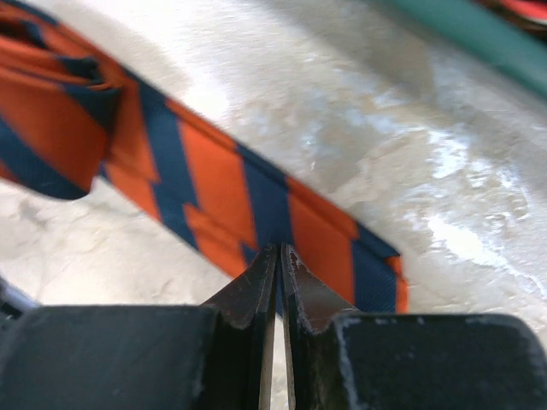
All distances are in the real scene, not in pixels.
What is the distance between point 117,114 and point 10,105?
45 mm

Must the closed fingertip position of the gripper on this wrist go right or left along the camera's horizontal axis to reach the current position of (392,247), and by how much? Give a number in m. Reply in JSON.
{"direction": "right", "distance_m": 0.052}

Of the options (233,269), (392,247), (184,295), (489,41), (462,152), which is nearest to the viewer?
(489,41)

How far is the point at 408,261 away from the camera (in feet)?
0.495

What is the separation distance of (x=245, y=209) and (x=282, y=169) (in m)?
0.026

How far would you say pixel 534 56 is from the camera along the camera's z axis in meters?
0.107

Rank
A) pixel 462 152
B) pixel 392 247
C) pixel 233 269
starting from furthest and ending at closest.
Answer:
pixel 233 269
pixel 392 247
pixel 462 152

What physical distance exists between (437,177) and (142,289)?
174 millimetres

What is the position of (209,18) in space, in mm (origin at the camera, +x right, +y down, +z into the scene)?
(-29, -79, 137)

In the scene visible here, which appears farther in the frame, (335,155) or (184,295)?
(184,295)

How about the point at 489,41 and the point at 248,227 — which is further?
the point at 248,227

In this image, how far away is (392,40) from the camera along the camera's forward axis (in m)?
0.122

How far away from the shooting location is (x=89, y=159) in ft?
0.479

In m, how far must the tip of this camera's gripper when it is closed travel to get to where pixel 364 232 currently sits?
0.040

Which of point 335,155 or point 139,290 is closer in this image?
point 335,155

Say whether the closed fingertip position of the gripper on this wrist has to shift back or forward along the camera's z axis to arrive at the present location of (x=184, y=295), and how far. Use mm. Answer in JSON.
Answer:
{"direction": "forward", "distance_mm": 46}

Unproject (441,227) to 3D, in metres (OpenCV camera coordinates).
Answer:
(0.068, 0.007, 0.142)

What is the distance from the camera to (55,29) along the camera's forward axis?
15.0 centimetres

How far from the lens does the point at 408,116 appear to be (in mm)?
130

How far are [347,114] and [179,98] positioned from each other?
76 millimetres

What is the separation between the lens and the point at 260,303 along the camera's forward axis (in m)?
0.083

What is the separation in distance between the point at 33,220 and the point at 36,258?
0.095 feet

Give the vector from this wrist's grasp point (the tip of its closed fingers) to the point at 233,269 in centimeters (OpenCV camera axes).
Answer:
(-2.3, 1.3, 2.5)

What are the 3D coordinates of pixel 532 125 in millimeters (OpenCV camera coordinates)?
(91, -31, 120)

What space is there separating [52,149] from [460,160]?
160 millimetres

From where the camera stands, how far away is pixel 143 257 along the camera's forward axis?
0.193 metres

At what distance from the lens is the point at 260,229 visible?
0.160m
